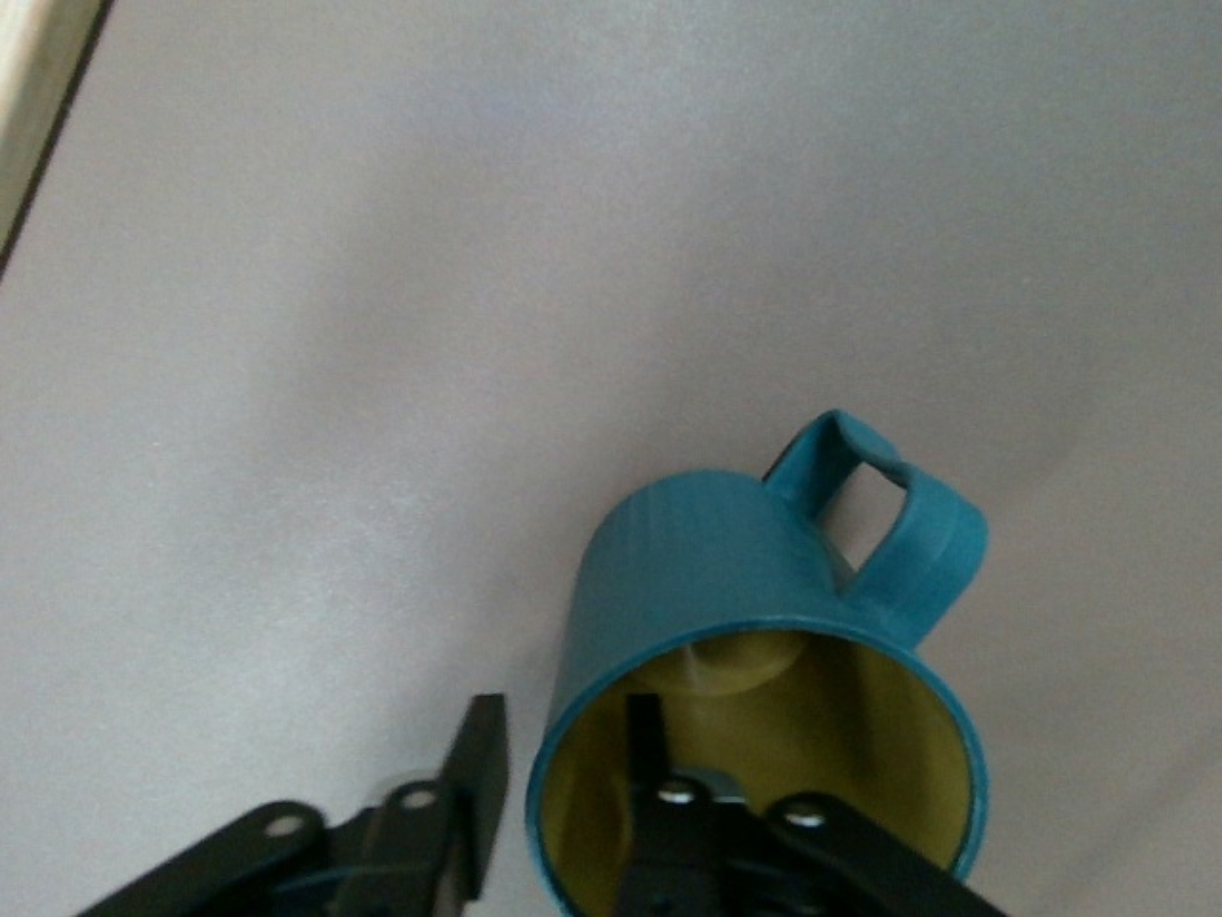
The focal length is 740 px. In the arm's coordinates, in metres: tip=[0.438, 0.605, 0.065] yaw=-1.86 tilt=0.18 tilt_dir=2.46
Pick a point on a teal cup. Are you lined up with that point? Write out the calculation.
Teal cup: pixel (718, 602)
Going straight down, the gripper lands at: (566, 730)
Offset right in the image ≈ 0.031 m
Offset up in the image ≈ 0.045 m
Image right, in the arm's axes = (cos(yaw), sin(yaw)) = (cos(-1.86), sin(-1.86)) = (-0.285, -0.958)
Image up, in the arm's axes = (-sin(yaw), cos(yaw)) = (0.958, -0.285)
Move = offset right · image right + offset up · image up = 0.031 · (-0.285, -0.958) + 0.045 · (0.958, -0.285) = (0.034, -0.043) m
Target = tip + move = (0.438, 0.605) + (0.034, -0.043) = (0.472, 0.562) m
Length of the move = √(0.034² + (-0.043)²) = 0.055 m
Lined up (within 0.02 m)? 0.055 ≥ 0.02, so no
